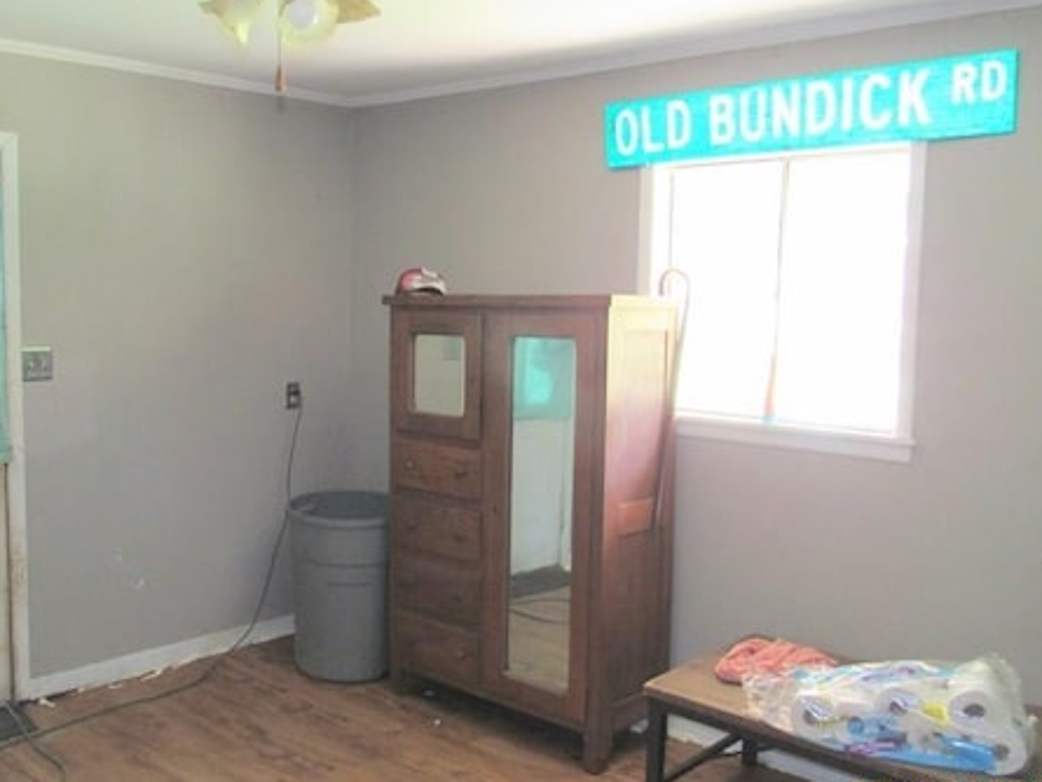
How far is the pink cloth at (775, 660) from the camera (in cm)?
303.8
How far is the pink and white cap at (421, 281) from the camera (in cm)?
374.0
